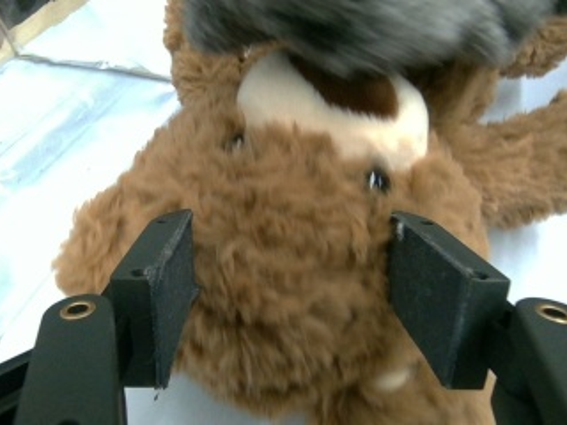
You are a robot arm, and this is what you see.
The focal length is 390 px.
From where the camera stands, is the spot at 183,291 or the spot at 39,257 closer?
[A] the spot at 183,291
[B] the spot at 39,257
A
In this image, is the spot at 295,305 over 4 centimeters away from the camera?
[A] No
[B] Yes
B
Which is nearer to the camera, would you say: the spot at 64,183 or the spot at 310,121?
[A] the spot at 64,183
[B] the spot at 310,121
B
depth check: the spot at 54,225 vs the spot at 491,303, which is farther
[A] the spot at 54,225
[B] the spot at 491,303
A
